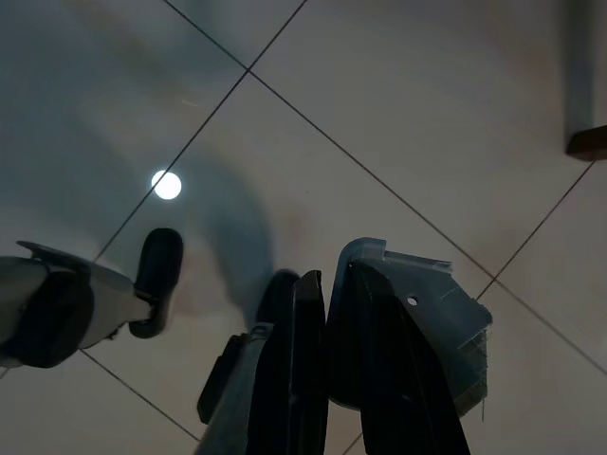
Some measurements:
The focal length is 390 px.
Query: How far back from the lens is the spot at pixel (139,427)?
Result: 67.8 centimetres
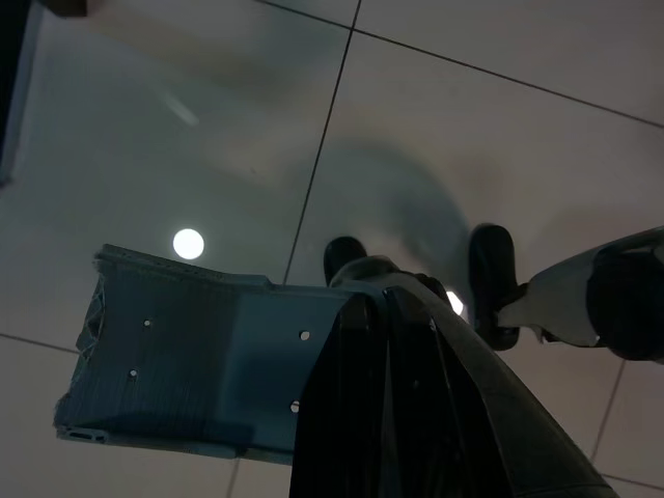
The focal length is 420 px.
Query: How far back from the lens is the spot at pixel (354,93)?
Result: 64.7 centimetres
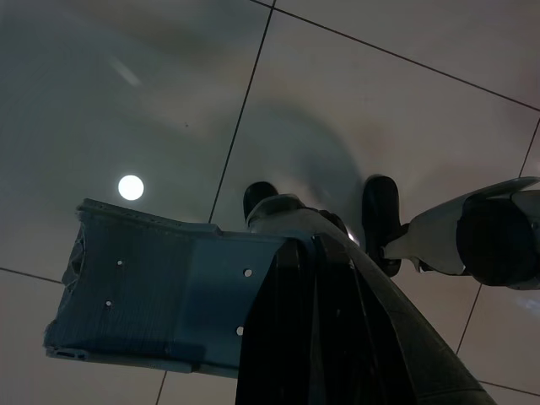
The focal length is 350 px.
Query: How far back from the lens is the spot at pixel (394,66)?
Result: 66.4 centimetres
